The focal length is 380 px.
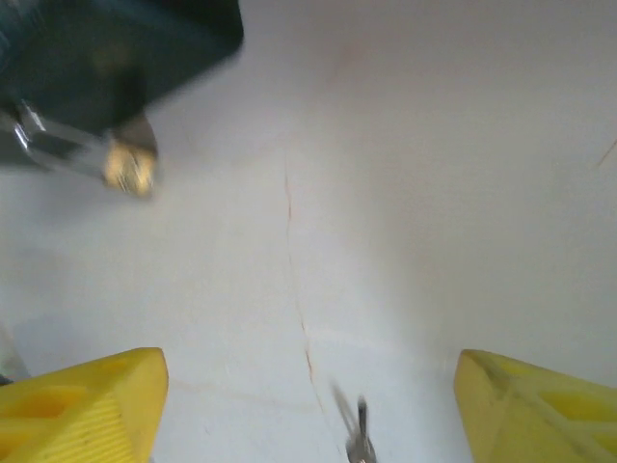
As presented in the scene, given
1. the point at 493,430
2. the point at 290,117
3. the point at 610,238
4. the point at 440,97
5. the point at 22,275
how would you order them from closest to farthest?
the point at 493,430 → the point at 610,238 → the point at 440,97 → the point at 290,117 → the point at 22,275

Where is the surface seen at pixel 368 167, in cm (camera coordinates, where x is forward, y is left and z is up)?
(16.2, -2.7, 2.7)

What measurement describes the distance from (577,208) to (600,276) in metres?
0.023

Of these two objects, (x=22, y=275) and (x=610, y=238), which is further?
(x=22, y=275)

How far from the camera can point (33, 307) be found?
1.187 ft

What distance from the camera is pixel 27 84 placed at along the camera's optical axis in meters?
0.175

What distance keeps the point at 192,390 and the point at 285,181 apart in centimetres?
15.2

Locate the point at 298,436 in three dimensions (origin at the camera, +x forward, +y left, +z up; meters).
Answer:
(0.198, 0.004, -0.108)

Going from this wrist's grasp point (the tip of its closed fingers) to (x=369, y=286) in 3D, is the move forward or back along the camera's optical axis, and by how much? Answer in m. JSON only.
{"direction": "forward", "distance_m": 0.074}

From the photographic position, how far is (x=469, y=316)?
5.76 inches

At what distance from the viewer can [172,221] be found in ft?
0.773

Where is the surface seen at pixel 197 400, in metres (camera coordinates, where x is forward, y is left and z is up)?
(0.241, 0.070, -0.108)

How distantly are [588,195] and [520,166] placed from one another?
2.2cm

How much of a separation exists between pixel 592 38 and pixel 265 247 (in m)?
0.153

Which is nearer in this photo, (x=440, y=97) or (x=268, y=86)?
(x=440, y=97)

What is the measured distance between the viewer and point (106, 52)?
164 millimetres

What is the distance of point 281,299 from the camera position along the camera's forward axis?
195 mm

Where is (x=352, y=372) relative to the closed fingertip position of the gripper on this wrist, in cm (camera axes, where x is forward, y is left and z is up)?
(8.3, -2.0, -3.2)

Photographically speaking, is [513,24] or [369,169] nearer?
[513,24]

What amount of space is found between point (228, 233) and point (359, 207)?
0.080 meters

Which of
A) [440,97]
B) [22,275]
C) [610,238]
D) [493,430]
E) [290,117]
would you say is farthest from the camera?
[22,275]

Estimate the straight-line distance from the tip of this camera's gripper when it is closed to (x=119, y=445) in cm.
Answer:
4.4

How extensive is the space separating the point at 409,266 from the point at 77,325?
0.291 metres

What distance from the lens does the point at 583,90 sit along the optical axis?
12.0 centimetres

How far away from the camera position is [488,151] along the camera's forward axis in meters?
0.137

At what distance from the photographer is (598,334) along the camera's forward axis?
12.5 cm

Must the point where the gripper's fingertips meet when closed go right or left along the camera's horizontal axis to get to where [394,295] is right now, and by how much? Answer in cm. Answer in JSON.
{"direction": "right", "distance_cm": 3.6}
